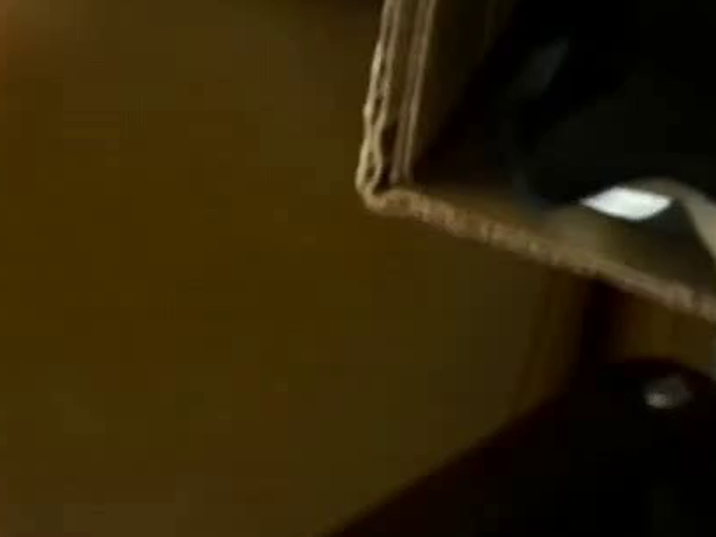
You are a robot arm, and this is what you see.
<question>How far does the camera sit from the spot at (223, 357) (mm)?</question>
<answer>255mm.</answer>
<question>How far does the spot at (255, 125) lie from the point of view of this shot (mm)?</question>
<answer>307mm.</answer>
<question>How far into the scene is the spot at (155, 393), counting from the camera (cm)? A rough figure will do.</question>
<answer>25cm.</answer>
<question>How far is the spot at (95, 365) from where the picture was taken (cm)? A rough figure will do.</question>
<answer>25cm.</answer>
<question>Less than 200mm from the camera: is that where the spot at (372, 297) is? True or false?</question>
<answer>False.</answer>
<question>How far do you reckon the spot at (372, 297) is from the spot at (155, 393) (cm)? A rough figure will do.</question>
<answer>5cm.</answer>
